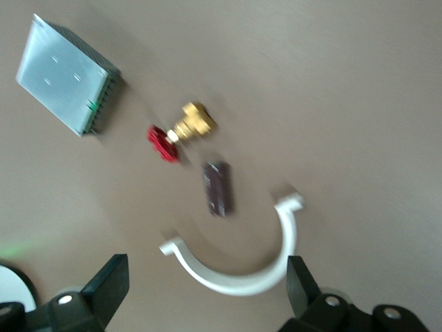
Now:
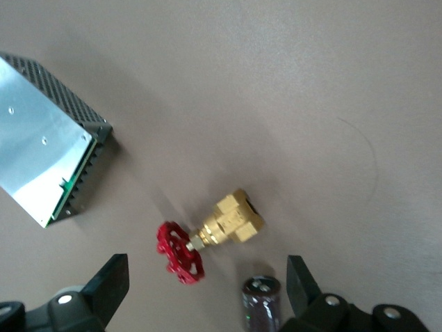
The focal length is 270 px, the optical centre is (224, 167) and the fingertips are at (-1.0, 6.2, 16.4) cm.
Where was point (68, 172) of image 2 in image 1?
[93, 97]
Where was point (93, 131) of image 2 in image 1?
[108, 70]
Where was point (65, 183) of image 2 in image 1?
[92, 105]
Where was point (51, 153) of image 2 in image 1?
[81, 85]
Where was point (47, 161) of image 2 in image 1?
[79, 90]
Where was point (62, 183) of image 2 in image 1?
[89, 105]
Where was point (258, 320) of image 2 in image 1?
[211, 190]
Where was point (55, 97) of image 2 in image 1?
[82, 48]
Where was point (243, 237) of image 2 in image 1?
[201, 131]
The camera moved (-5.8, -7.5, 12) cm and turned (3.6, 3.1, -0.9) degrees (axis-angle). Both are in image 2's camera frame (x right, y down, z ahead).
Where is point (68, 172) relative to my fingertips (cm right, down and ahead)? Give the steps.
In image 1: (93, 97)
Lens distortion: small
Corrected for the turn = (93, 97) rotated by (-3.6, -3.1, 0.9) degrees = (78, 111)
Parallax in y = 111 − 172 = -61 px
Pixels from centre = 111 − 167 = -56 px
Depth = (focal length × move down − pixels from centre × move ahead) ÷ parallax = (270 × (-7.5) − (-56) × 12) ÷ (-61) = (-2025 − (-672)) ÷ (-61) = -1353 ÷ (-61) = 22.2 cm
Right of the camera = (x − centre x) × depth ÷ focal length = (68 − 224) × 22.2 ÷ 270 = -12.8 cm
Down from the camera = (y − centre y) × depth ÷ focal length = (172 − 167) × 22.2 ÷ 270 = 0.4 cm
Offset = (right, down, depth) − fingertips = (-12.8, 0.4, 22.2) − (-1.0, 6.2, 16.4) = (-11.8, -5.8, 5.8) cm
Between the fingers? no
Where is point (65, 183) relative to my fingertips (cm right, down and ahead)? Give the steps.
In image 1: (92, 105)
Lens distortion: small
Corrected for the turn = (92, 105) rotated by (-3.6, -3.1, 0.9) degrees = (76, 119)
Parallax in y = 119 − 183 = -64 px
Pixels from centre = 119 − 167 = -48 px
Depth = (focal length × move down − pixels from centre × move ahead) ÷ parallax = (270 × (-7.5) − (-48) × 12) ÷ (-64) = (-2025 − (-576)) ÷ (-64) = -1449 ÷ (-64) = 22.6 cm
Right of the camera ≈ -13.5 cm
Down from the camera ≈ 1.3 cm
Offset = (right, down, depth) − fingertips = (-13.5, 1.3, 22.6) − (-1.0, 6.2, 16.4) = (-12.5, -4.9, 6.2) cm
Between the fingers? no
